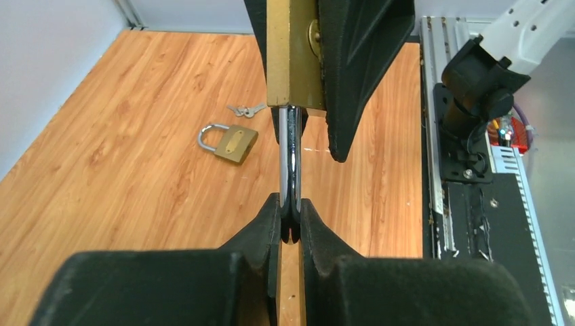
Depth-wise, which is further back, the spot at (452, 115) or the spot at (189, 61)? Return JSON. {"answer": "spot at (189, 61)"}
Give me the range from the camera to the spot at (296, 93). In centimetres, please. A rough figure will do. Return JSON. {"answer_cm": 10}
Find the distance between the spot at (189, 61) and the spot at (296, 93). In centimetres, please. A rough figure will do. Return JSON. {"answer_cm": 62}
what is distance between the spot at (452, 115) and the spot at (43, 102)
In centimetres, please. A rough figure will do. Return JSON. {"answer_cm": 75}
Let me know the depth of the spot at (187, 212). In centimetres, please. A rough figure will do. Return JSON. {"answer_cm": 44}
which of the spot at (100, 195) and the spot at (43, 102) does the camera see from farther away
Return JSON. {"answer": "spot at (43, 102)"}
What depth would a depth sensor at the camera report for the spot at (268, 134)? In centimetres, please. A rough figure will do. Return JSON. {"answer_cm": 51}
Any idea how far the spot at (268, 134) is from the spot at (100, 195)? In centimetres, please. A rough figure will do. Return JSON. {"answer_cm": 29}
